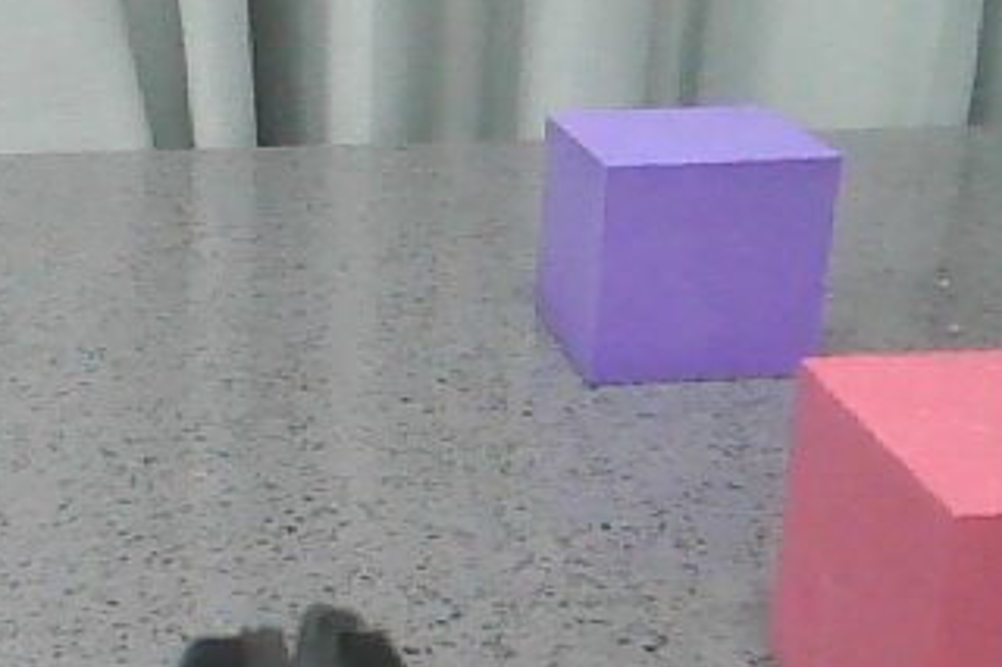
Q: Tell me the distance between the camera and the purple cube at pixel 690,214. [centimeters] Answer in a sentence.
A: The purple cube at pixel 690,214 is at a depth of 38.6 cm.
Q: Would you mind estimating how wide the purple cube at pixel 690,214 is in centimeters? Answer in a sentence.
A: The breadth of the purple cube at pixel 690,214 is about 7.7 cm.
